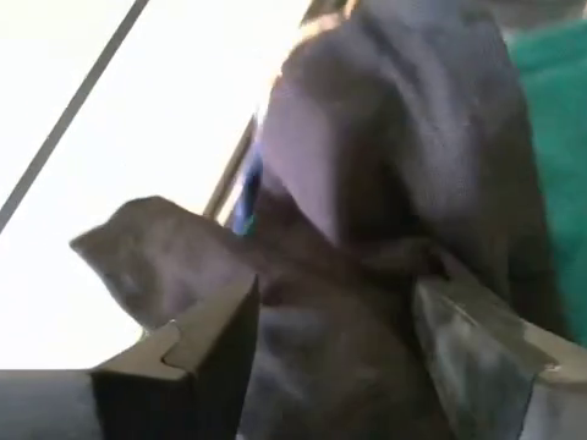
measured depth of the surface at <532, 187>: 4.3 inches
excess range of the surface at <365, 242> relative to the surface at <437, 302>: 1.1 inches
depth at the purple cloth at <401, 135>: 4.1 inches
